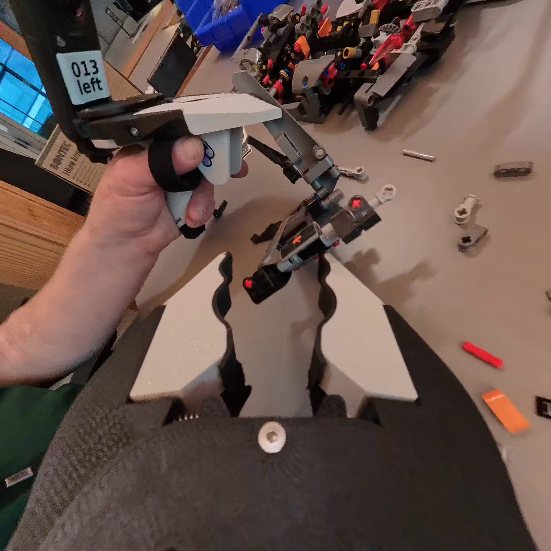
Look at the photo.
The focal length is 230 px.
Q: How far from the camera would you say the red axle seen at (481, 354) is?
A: 0.114 m
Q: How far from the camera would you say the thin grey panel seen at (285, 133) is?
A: 0.164 m
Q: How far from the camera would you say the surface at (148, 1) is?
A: 3.675 m
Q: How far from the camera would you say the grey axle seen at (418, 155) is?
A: 0.169 m
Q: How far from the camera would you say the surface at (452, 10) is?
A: 0.168 m
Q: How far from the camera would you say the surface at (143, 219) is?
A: 0.209 m
